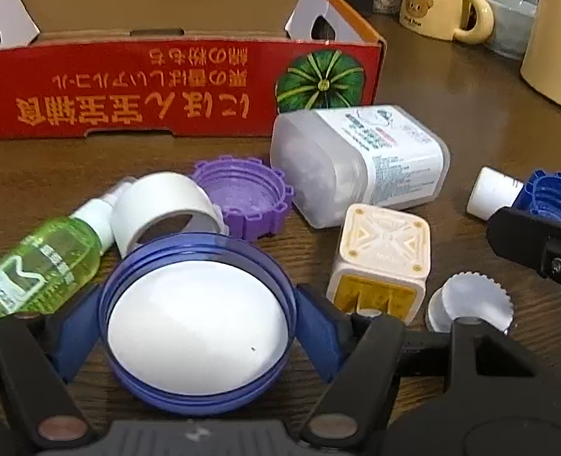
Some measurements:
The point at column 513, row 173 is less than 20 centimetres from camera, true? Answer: No
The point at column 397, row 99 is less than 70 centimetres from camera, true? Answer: Yes
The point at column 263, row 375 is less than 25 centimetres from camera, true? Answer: Yes
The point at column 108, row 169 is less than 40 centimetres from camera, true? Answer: Yes
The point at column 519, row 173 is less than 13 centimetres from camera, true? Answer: No
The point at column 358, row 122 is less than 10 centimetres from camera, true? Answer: No
